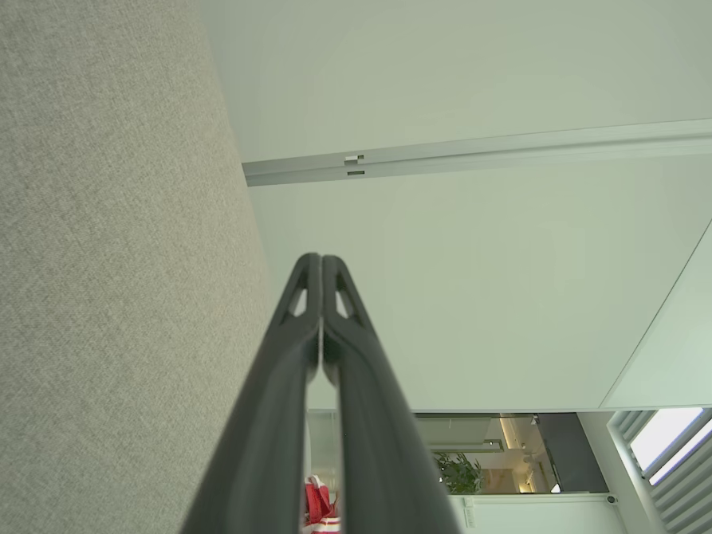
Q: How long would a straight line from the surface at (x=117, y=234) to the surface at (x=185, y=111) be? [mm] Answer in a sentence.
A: That's roughly 125 millimeters.
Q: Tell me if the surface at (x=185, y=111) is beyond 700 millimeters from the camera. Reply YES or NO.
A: NO
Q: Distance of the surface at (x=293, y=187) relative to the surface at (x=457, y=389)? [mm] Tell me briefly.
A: roughly 847 millimeters
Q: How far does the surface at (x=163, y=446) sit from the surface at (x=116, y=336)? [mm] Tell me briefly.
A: Approximately 86 millimeters.
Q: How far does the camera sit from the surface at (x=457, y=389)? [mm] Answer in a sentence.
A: It's roughly 1267 millimeters from the lens.
